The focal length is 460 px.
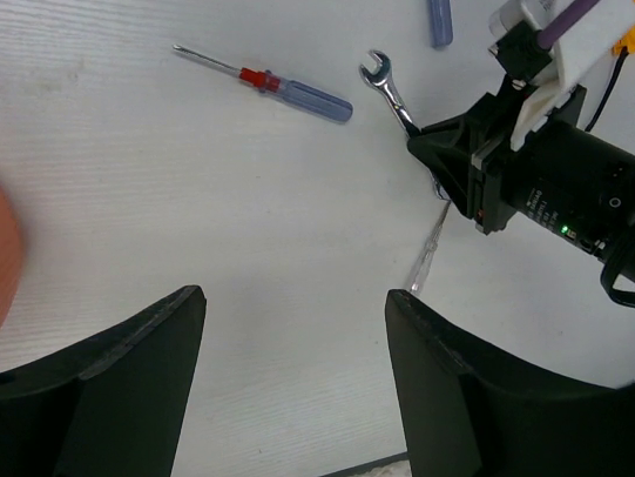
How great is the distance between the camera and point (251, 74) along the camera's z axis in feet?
0.974

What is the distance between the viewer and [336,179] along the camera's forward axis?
0.347 metres

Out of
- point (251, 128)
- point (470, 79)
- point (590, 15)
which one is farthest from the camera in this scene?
point (470, 79)

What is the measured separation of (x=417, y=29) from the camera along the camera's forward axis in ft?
1.136

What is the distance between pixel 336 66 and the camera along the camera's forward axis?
328mm

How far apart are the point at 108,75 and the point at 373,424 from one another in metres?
0.348

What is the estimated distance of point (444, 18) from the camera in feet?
1.122

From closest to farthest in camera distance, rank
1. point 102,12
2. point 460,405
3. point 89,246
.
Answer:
point 460,405, point 102,12, point 89,246

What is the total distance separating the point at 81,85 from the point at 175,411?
22.7cm

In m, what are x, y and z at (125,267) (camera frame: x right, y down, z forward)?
(-0.128, 0.019, 0.302)

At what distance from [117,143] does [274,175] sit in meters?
0.104

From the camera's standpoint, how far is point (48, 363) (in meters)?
0.084

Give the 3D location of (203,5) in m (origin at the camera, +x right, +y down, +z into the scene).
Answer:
(-0.071, -0.146, 0.287)

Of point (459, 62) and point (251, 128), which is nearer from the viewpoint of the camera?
point (251, 128)

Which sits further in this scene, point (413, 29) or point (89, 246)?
point (413, 29)

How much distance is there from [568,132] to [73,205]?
293 millimetres

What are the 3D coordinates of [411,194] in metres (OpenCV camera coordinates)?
(0.076, -0.036, 0.375)

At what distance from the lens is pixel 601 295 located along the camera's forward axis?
49.6 centimetres

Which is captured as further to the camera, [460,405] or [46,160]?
[46,160]

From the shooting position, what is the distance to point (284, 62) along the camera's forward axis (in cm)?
31.4

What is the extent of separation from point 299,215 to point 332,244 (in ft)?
0.120

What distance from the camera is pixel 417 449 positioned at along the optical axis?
4.37 inches
